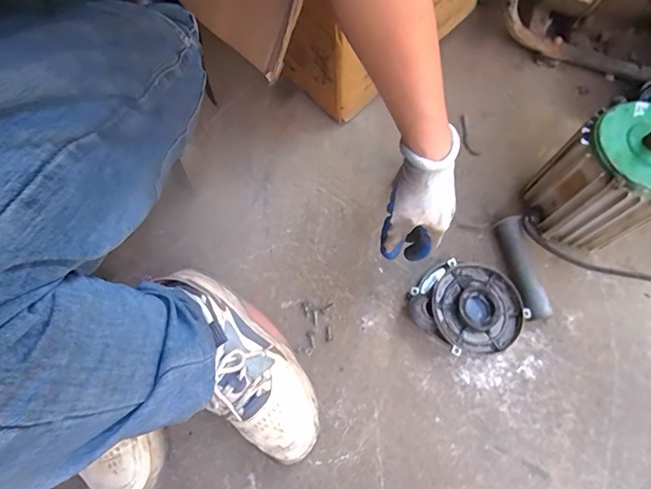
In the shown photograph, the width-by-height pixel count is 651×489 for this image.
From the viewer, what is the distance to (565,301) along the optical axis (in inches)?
25.58

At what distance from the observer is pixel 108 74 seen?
0.910 ft

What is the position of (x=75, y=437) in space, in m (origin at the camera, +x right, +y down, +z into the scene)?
(-0.140, 0.108, 0.245)

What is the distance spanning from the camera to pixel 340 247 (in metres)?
0.665

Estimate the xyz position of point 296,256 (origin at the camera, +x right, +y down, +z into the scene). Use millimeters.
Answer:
(-44, 18, 660)

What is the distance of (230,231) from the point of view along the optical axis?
668mm

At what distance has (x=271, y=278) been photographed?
25.54 inches

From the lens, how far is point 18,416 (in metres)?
0.196

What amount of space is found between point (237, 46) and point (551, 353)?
22.93 inches

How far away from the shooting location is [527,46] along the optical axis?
2.590 feet

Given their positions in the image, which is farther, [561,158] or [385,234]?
[561,158]

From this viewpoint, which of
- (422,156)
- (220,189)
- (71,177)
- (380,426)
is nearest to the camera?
(71,177)

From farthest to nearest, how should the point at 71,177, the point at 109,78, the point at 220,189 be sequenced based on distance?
1. the point at 220,189
2. the point at 109,78
3. the point at 71,177

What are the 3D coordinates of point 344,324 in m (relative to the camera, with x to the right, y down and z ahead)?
(0.027, 0.114, 0.626)

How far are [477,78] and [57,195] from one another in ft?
2.425

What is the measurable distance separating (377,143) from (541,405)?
460 millimetres

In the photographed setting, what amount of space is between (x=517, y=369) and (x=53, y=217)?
1.942 feet

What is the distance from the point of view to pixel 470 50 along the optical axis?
31.50 inches

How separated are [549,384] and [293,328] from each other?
0.361 m

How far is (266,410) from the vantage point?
517mm

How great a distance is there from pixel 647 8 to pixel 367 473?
859mm

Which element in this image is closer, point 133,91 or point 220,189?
point 133,91
